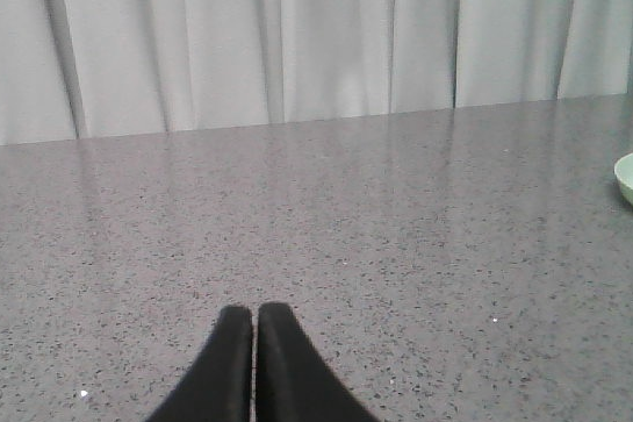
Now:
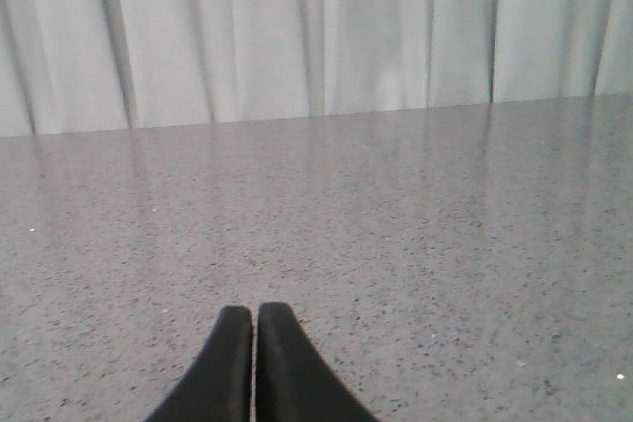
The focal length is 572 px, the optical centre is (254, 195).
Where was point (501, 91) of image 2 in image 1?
[463, 95]
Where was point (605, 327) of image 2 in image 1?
[577, 365]
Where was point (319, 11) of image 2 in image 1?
[276, 14]
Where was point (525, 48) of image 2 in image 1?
[487, 51]
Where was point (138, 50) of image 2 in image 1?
[85, 56]
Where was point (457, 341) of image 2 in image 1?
[417, 386]
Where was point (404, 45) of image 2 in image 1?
[365, 49]
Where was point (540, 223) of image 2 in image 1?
[505, 242]
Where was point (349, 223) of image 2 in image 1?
[304, 245]
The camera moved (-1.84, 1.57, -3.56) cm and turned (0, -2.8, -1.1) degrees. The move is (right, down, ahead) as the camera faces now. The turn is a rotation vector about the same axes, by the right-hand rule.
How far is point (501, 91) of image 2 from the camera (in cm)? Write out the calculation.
In image 1: (463, 95)
Lens distortion: small
Without the rotation = (463, 95) rotated by (0, 2.8, 1.1) degrees = (497, 97)
Shift in y = 97 - 91 = 6 px, too small to triangulate
Depth ≈ 80.0 cm
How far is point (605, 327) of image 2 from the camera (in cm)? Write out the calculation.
In image 1: (577, 365)
Lens distortion: small
Without the rotation = (577, 365) rotated by (0, 2.8, 1.1) degrees = (611, 377)
Shift in y = 377 - 327 = 50 px
Pixels from centre = 377 - 195 = 182 px
Depth = (focal length * move down - pixels from centre * move ahead) / shift = (572 * 1.57 - 182 * (-3.56)) / 50 = (898.04 - (-647.92)) / 50 = 1545.96 / 50 = 30.9 cm
